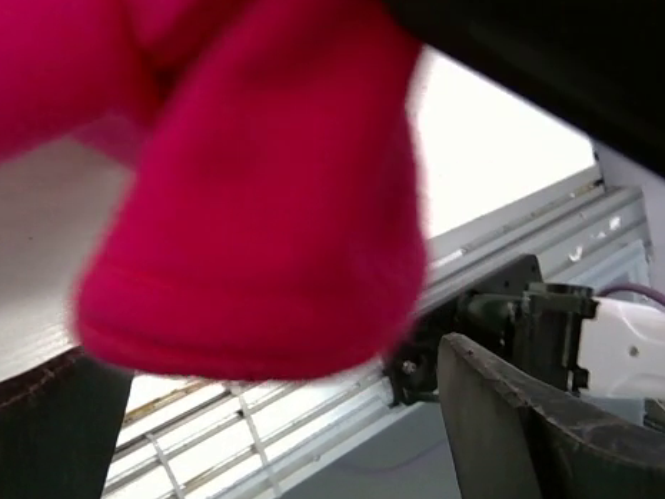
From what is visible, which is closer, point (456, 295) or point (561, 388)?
point (561, 388)

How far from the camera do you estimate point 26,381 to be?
102mm

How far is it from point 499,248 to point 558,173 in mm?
108

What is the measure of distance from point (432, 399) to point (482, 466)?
386 millimetres

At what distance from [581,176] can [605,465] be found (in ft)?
1.997

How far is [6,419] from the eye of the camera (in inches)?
3.33

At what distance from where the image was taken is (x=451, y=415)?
0.441 feet

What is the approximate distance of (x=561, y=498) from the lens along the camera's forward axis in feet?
0.253

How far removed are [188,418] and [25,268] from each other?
149 millimetres

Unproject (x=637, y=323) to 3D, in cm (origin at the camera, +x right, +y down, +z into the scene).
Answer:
(18.8, 4.6, 35.3)

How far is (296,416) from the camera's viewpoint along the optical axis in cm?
43.1

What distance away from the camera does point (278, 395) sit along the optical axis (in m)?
0.422

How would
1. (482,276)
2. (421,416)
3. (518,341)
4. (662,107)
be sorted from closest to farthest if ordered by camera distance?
(662,107), (518,341), (421,416), (482,276)

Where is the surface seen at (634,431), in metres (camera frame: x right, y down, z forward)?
(0.044, 0.027, 0.082)

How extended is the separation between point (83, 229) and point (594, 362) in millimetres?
339

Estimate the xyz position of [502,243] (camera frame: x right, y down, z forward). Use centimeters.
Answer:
(16.5, -0.5, 55.8)

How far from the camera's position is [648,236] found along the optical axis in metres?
0.673

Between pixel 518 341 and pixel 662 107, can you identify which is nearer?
pixel 662 107

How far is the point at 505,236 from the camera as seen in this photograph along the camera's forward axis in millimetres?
560

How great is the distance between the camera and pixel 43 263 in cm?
33.2

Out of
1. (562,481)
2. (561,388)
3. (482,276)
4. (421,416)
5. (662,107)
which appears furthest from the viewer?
(482,276)

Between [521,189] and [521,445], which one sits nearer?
[521,445]

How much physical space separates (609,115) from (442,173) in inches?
18.57
